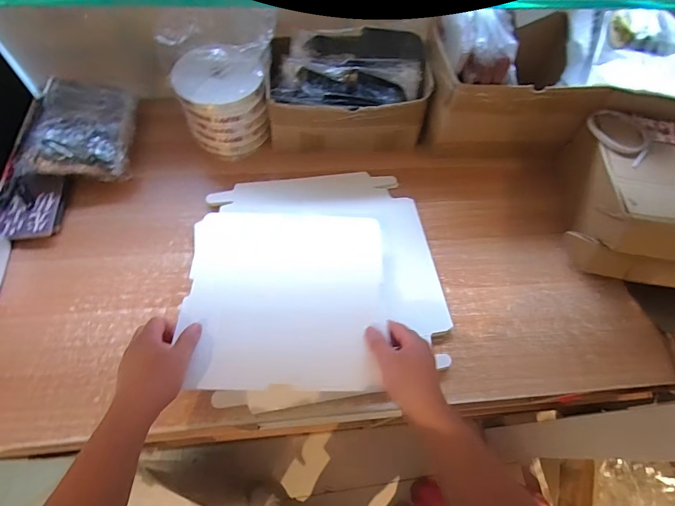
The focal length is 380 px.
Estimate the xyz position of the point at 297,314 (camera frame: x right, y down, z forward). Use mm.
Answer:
(-52, 80, 494)

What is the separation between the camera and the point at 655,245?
532mm

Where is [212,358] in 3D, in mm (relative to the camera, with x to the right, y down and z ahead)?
(-143, 121, 436)

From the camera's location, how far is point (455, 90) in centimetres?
55.2

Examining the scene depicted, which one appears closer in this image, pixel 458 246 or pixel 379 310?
pixel 379 310

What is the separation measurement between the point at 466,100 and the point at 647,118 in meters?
0.297

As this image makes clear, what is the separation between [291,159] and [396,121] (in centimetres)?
19.6

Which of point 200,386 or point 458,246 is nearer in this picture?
point 200,386

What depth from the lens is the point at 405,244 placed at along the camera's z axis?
603 millimetres

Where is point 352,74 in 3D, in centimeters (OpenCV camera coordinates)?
(2.4, -27.9, 59.9)

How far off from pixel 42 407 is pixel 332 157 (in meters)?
0.558

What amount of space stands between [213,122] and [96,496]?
19.83 inches

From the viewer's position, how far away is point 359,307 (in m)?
0.503

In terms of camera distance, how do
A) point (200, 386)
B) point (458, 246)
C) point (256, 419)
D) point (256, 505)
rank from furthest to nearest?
point (256, 505)
point (458, 246)
point (256, 419)
point (200, 386)

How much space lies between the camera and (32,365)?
0.497 meters

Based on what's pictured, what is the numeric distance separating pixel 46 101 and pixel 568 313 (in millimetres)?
902

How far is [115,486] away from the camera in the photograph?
0.328 m

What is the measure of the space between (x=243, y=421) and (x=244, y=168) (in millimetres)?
408

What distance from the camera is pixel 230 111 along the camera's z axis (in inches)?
23.68

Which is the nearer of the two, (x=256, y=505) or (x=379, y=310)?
(x=379, y=310)

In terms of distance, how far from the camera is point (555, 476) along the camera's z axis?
101.8 centimetres

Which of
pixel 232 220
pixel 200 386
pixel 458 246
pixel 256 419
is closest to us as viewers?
pixel 200 386

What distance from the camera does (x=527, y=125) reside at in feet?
1.980
